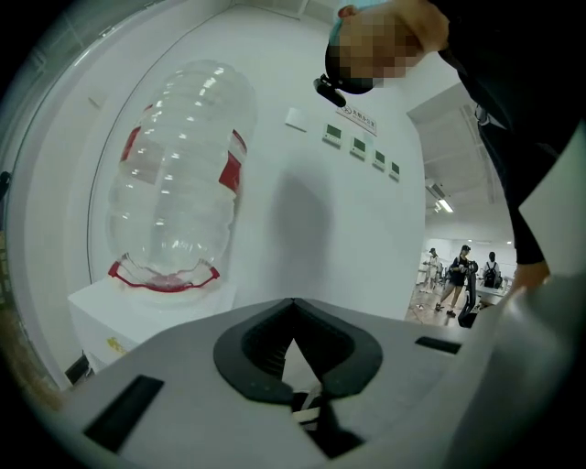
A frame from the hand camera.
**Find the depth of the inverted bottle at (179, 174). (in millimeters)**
152 millimeters.

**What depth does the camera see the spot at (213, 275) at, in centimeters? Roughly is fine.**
28 centimeters.

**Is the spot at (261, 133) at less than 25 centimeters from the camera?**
Nope.

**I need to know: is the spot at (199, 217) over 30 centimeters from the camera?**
Nope.

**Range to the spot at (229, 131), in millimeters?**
188 millimeters.

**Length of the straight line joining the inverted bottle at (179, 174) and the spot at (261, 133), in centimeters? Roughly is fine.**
38 centimeters.

